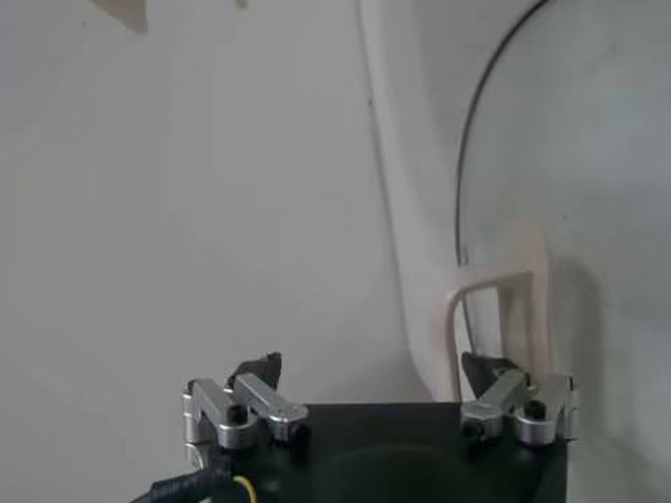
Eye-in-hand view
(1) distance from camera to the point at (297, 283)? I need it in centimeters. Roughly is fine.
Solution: about 60 cm
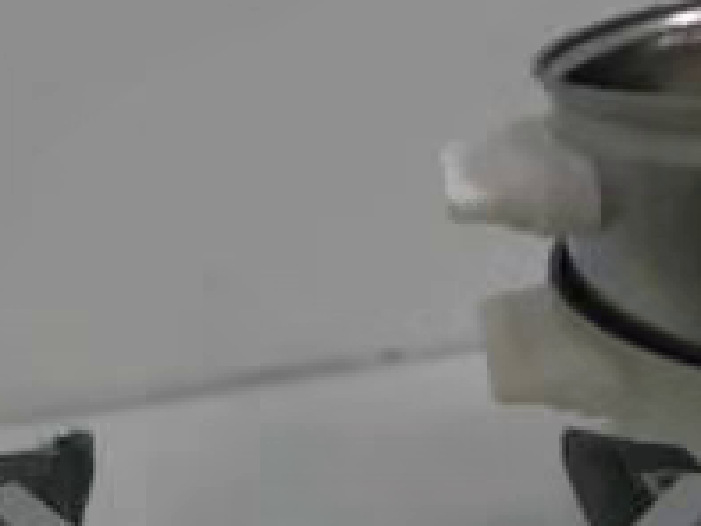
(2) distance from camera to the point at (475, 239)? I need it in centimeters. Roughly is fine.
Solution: about 74 cm
